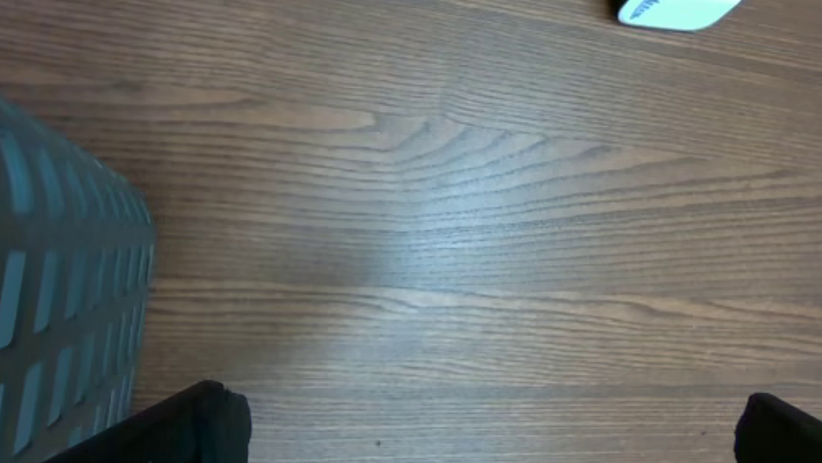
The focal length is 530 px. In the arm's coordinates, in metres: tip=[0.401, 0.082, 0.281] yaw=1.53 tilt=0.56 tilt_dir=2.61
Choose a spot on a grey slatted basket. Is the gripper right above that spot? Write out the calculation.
Grey slatted basket: at (25, 305)
Going straight down, the gripper lands at: (365, 284)
Gap right in the image ≈ -0.110 m
Gap up in the image ≈ 0.011 m, ignoring height (the point only appears below the landing spot because of the viewpoint)
Image right, in the arm's axes = (cos(yaw), sin(yaw)) = (cos(1.53), sin(1.53)) = (0.041, 0.999)
Image up, in the arm's axes = (-sin(yaw), cos(yaw)) = (-0.999, 0.041)
Move = gap right × image right + gap up × image up = -0.110 × (0.041, 0.999) + 0.011 × (-0.999, 0.041) = (-0.015, -0.109) m
Goal = tip + move = (0.401, 0.082) + (-0.015, -0.109) = (0.386, -0.027) m
Length of the move = √((-0.015)² + (-0.109)²) = 0.110 m
Lined up (within 0.02 m)? 0.110 ≥ 0.02, so no
